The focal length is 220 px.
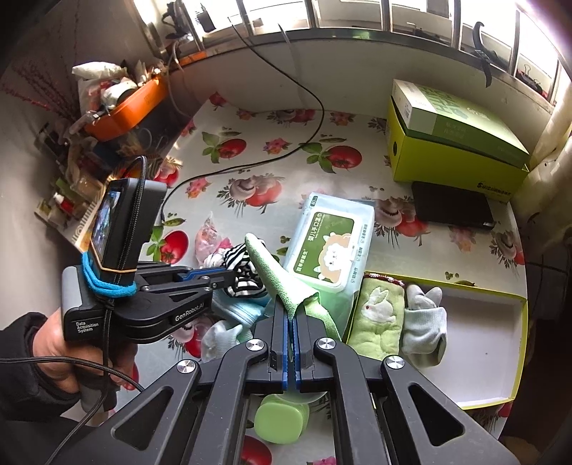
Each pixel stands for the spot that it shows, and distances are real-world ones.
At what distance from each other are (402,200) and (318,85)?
0.311m

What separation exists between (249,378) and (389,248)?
272 mm

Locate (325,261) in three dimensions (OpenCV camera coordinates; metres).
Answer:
(0.041, 0.019, 0.224)

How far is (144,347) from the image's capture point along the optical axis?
0.925 feet

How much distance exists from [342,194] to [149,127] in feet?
1.833

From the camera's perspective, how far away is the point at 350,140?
403 millimetres

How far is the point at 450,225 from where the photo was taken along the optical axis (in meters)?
0.278

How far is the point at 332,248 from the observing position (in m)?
0.229

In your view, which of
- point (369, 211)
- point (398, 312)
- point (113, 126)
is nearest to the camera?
point (398, 312)

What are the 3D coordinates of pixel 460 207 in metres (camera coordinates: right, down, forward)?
(0.292, -0.060, 0.278)

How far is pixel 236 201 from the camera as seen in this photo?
0.377 metres

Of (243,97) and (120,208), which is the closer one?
(120,208)

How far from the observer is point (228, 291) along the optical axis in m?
0.247

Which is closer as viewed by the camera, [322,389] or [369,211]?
[322,389]

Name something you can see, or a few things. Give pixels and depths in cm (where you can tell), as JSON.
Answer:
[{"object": "yellow-rimmed white tray", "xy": [493, 340]}, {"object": "sock", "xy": [243, 268], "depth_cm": 25.0}, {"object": "green rabbit towel", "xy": [379, 318], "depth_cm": 20.7}, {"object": "green box", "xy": [454, 143], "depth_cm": 22.6}, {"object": "green cloth", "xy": [275, 275], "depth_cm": 12.5}, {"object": "green container", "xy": [282, 422], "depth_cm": 16.1}]

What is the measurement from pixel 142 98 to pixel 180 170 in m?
0.246

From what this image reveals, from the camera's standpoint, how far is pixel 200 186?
41.6 cm

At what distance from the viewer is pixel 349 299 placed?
21.0 centimetres
